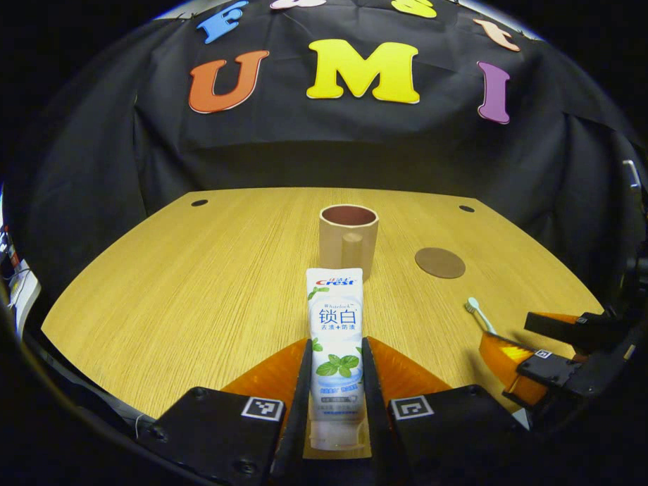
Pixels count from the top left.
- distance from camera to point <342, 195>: 62.9 cm
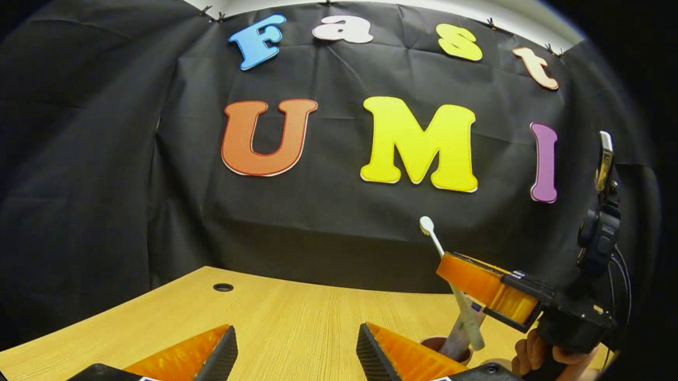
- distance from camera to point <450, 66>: 72.1 cm
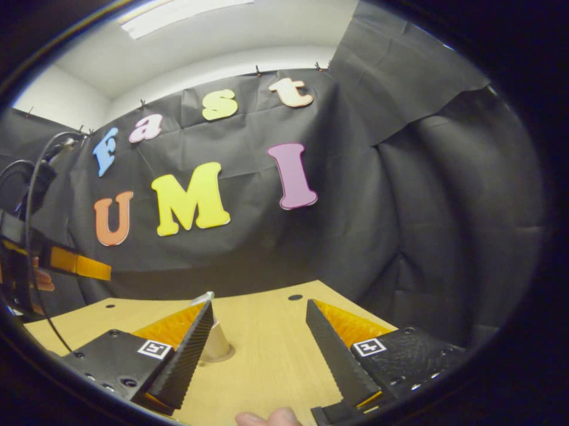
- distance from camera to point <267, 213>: 71.9 cm
